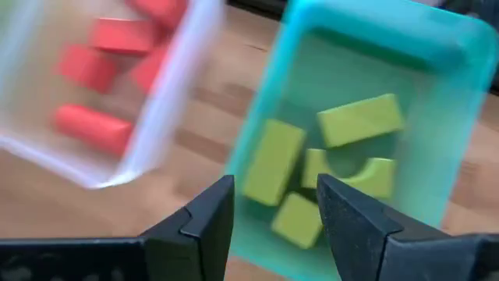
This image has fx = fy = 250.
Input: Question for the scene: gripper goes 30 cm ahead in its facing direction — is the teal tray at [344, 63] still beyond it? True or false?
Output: False.
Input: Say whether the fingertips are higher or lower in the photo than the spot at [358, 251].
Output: Higher.
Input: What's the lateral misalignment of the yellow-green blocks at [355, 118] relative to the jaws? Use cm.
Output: right: 6.7
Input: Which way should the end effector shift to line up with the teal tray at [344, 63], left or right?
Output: right
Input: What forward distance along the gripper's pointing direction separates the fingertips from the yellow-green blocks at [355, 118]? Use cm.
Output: 9.2
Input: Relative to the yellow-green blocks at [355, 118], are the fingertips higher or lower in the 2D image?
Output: Lower.
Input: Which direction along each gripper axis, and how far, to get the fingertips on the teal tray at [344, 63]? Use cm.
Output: right: 7.0; up: 4.2; forward: 13.9
